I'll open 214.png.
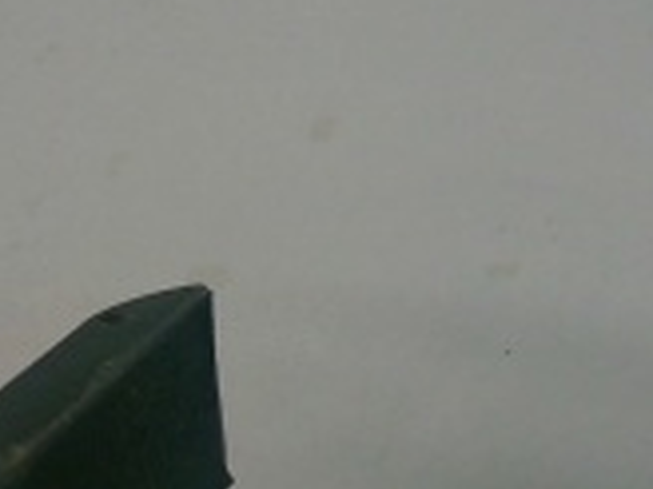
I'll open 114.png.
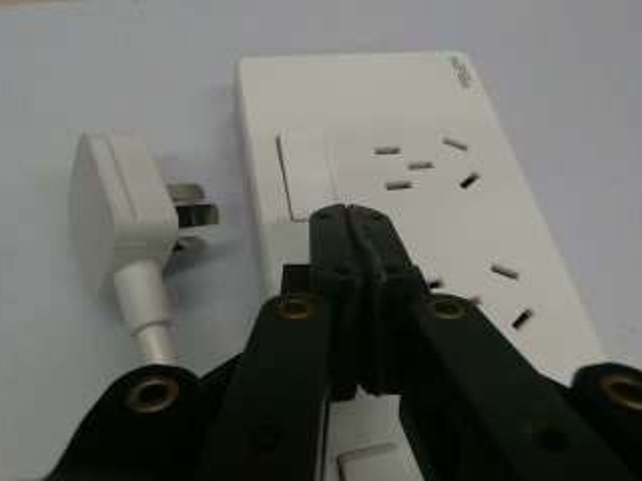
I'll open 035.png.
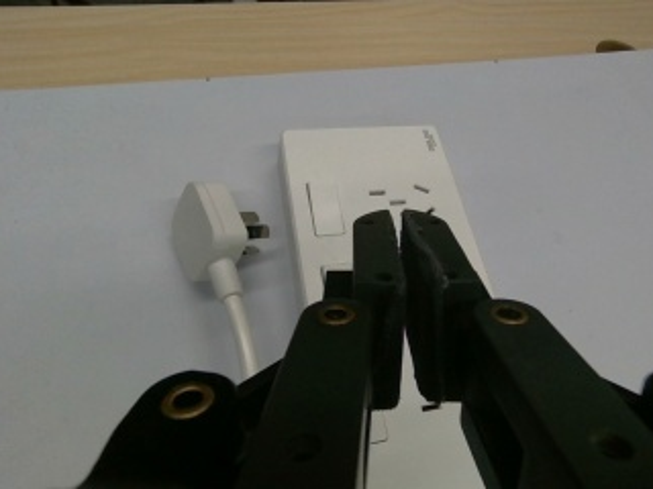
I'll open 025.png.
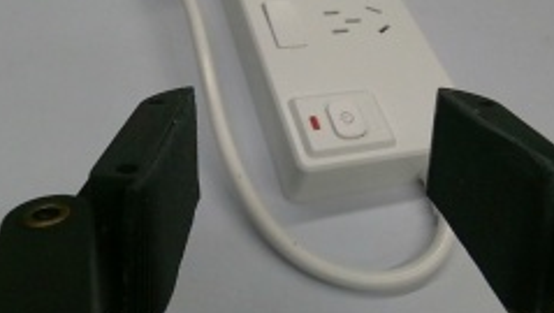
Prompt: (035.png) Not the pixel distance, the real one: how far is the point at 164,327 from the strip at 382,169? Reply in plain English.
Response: About 13 centimetres, straight-line.

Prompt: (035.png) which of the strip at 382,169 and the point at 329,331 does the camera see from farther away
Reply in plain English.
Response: The strip at 382,169 is the more distant one.

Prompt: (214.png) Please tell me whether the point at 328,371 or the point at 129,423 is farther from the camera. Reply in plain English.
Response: My answer is the point at 328,371.

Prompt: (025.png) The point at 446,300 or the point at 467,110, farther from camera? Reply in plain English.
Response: The point at 446,300 is further away.

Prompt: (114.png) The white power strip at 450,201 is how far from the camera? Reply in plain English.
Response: Approximately 13 centimetres.

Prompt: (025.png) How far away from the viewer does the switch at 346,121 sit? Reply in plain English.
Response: 20 centimetres, roughly.

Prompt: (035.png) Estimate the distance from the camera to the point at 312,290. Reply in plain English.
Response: It's about 19 centimetres away.

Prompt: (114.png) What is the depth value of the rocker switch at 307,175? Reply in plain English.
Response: Roughly 13 centimetres.

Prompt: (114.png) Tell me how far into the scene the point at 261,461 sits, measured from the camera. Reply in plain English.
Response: Maybe 5 centimetres.

